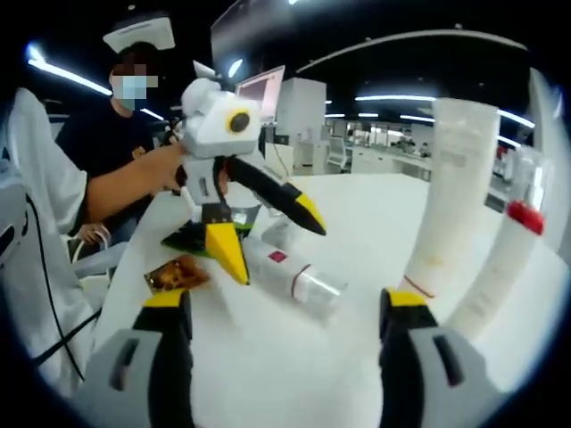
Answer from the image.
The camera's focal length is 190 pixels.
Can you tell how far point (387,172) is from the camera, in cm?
244.1cm
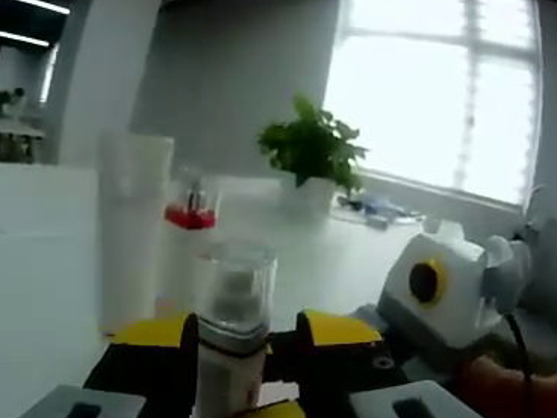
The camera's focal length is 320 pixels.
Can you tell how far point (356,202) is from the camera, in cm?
144.7cm
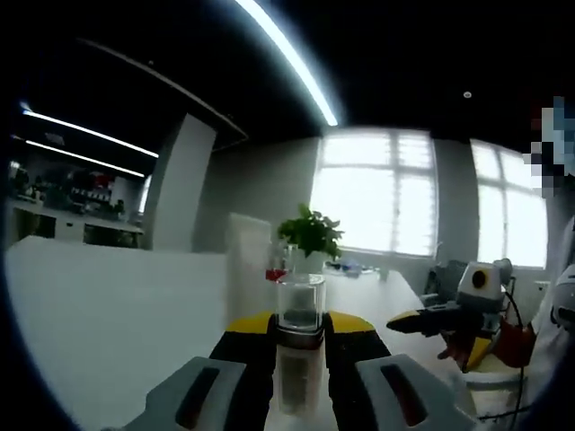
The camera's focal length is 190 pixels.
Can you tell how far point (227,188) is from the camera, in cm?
322.4cm
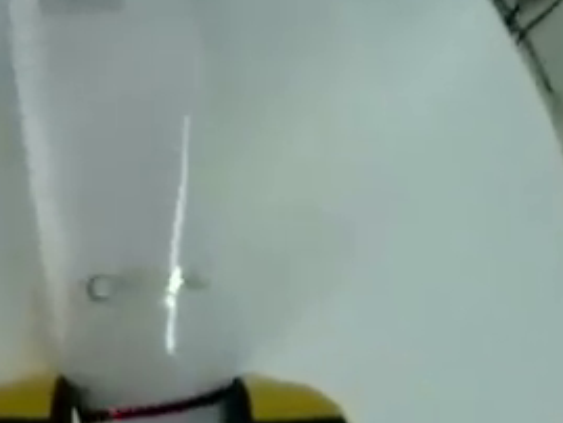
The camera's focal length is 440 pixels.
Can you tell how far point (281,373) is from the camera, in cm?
14.4cm
